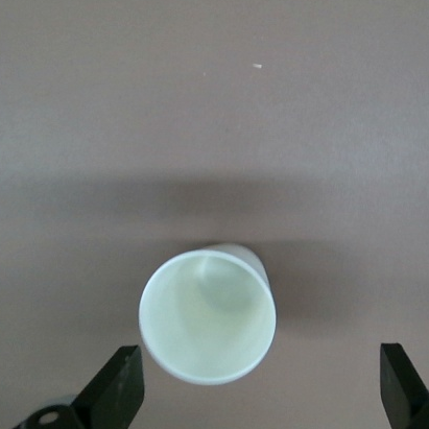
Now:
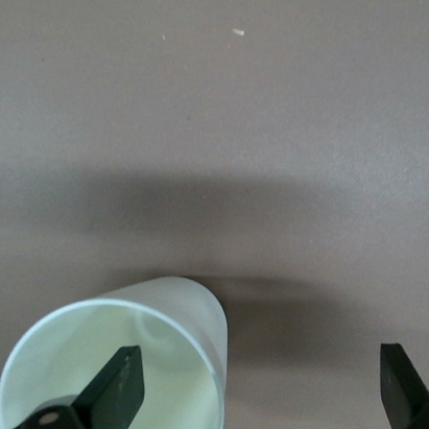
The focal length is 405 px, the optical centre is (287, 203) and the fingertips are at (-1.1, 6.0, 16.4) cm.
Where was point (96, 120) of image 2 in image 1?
[160, 137]
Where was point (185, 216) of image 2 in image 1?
[230, 201]
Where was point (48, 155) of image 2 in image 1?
[128, 165]
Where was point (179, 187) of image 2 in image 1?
[223, 181]
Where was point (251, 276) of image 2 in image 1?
[280, 239]
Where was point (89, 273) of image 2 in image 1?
[164, 245]
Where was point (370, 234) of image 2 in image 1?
[362, 203]
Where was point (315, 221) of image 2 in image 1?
[323, 197]
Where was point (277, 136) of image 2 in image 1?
[290, 138]
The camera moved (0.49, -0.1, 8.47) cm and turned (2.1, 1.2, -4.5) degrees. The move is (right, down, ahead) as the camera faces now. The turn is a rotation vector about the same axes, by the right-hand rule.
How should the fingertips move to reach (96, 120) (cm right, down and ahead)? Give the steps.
Match in image 1: (160, 137)
Lens distortion: small
Corrected for the turn = (160, 137) rotated by (-2.1, -1.2, 4.5) degrees = (156, 142)
Shift in x = 156 − 96 = 60 px
Pixels from centre = 156 − 287 = -131 px
Depth = (focal length × move right − pixels from centre × move ahead) ÷ shift = (405 × 0.49 − (-131) × 8.47) ÷ 60 = (198.45 − (-1109.57)) ÷ 60 = 1308.02 ÷ 60 = 21.8 cm
Right of the camera = (x − centre x) × depth ÷ focal length = (96 − 287) × 21.8 ÷ 405 = -10.3 cm
Down from the camera = (y − centre y) × depth ÷ focal length = (120 − 203) × 21.8 ÷ 405 = -4.5 cm
From the fingertips = (right, down, depth) − fingertips = (-10.3, -4.5, 21.8) − (-1.1, 6.0, 16.4) = (-9.2, -10.5, 5.4) cm
Is that point where the fingertips would close? no
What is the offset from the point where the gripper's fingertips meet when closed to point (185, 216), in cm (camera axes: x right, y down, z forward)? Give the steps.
Match in image 1: (230, 201)
Lens distortion: small
Corrected for the turn = (230, 201) rotated by (-2.1, -1.2, 4.5) degrees = (221, 211)
Shift in x = 221 − 185 = 36 px
Pixels from centre = 221 − 287 = -66 px
Depth = (focal length × move right − pixels from centre × move ahead) ÷ shift = (405 × 0.49 − (-66) × 8.47) ÷ 36 = (198.45 − (-559.02)) ÷ 36 = 757.47 ÷ 36 = 21.0 cm
Right of the camera = (x − centre x) × depth ÷ focal length = (185 − 287) × 21.0 ÷ 405 = -5.3 cm
Down from the camera = (y − centre y) × depth ÷ focal length = (216 − 203) × 21.0 ÷ 405 = 0.7 cm
From the fingertips = (right, down, depth) − fingertips = (-5.3, 0.7, 21.0) − (-1.1, 6.0, 16.4) = (-4.2, -5.3, 4.6) cm
Is that point where the fingertips would close? no
